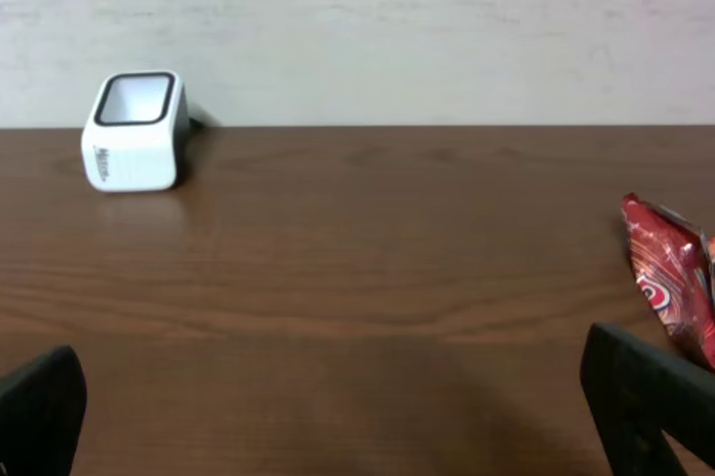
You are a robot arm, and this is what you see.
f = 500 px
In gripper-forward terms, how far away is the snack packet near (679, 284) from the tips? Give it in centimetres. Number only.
21
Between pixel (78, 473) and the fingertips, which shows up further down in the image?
pixel (78, 473)
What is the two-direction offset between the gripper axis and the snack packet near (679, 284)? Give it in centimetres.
right by 24 and down by 12
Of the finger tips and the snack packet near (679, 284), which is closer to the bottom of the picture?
the finger tips
